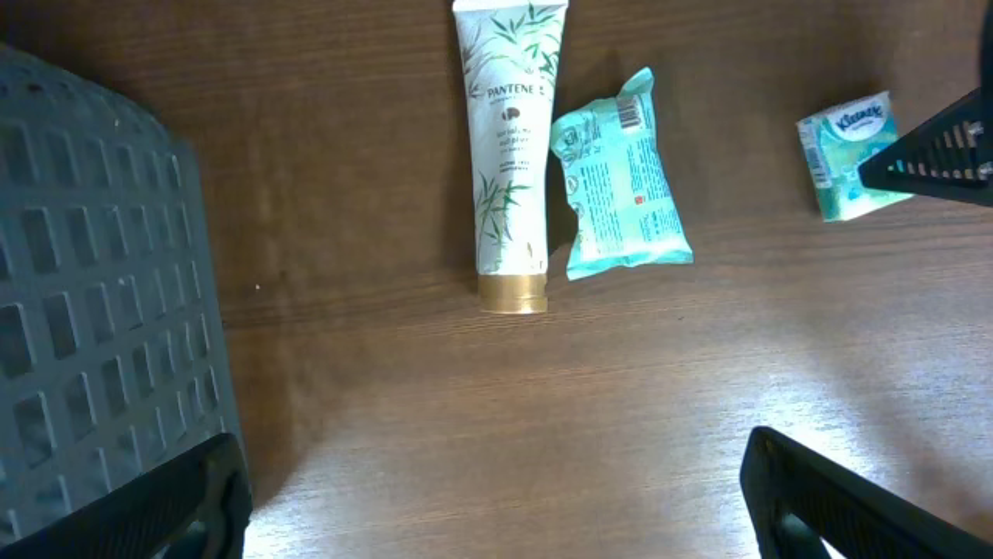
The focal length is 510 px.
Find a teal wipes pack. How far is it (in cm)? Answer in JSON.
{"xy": [629, 235], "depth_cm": 33.4}
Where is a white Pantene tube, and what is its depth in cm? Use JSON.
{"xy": [508, 28], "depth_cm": 32.7}
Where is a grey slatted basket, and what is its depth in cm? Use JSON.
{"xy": [115, 378], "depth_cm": 24.2}
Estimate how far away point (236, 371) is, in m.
0.39
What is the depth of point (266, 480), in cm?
40.0
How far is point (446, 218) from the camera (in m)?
0.37
